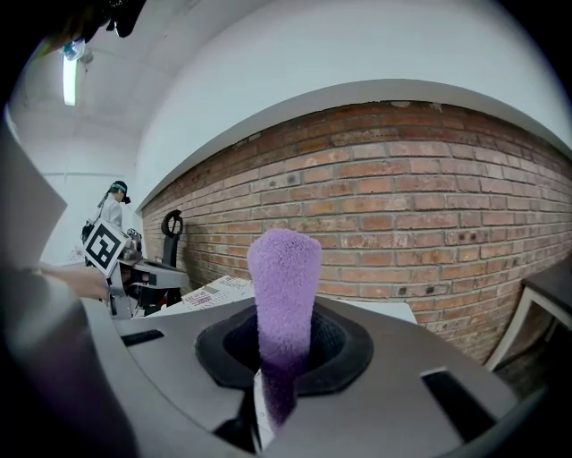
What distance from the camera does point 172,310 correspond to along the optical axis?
1.197 feet

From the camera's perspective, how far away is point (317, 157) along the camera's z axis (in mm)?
448

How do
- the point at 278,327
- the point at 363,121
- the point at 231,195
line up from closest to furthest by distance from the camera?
the point at 278,327, the point at 363,121, the point at 231,195

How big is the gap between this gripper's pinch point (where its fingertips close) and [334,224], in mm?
383

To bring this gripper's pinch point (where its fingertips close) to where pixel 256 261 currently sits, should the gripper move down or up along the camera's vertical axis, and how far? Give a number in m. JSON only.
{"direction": "up", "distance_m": 0.033}

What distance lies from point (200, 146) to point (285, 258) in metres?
0.739

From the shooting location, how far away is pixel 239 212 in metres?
0.626

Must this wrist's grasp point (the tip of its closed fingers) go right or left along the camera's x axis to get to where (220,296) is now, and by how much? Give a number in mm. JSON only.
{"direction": "left", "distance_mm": 246}

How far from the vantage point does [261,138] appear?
21.25 inches

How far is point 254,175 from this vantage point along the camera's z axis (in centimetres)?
57.1

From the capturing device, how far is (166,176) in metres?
0.752

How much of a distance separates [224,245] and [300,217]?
1.495 feet

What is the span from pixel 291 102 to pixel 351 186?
340 mm

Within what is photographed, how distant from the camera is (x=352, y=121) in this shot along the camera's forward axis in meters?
0.379

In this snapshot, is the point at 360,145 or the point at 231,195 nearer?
the point at 360,145

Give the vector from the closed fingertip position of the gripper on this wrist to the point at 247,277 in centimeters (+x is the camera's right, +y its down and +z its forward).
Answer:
(-19.7, 19.5, 53.3)

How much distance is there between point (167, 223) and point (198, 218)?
0.668ft

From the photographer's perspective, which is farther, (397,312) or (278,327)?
(397,312)

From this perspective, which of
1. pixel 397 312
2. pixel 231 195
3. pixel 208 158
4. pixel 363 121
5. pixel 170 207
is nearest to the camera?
pixel 397 312

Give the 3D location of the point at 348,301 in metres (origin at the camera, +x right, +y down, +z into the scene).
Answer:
(0.220, 0.265, 0.435)

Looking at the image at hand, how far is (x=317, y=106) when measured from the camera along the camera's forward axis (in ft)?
1.179

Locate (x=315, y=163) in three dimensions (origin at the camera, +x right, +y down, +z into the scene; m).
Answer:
(0.101, -0.234, 0.453)

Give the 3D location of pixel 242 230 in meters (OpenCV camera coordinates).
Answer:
(-0.215, 0.009, 0.624)

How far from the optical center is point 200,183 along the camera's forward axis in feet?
2.495

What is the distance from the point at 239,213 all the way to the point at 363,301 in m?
0.636

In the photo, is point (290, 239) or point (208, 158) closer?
point (290, 239)

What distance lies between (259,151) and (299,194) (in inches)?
11.11
